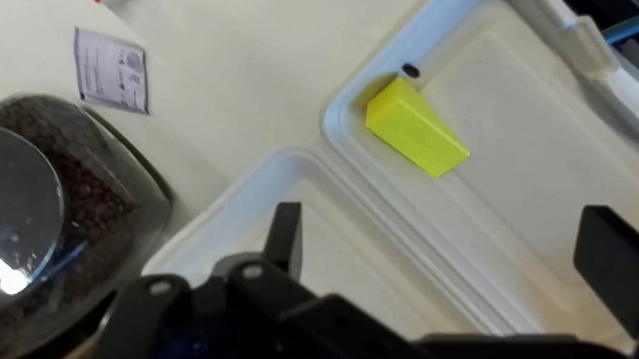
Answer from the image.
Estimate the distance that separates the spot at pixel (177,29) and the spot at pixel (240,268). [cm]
They're about 32.2 cm apart.
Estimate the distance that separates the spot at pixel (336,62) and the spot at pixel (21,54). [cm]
They're about 32.3 cm apart.
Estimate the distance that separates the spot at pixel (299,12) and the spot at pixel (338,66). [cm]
They're about 4.4 cm apart.
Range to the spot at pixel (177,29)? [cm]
39.4 cm.
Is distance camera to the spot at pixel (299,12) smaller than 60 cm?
yes
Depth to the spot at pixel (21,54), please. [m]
About 0.487 m from the camera.
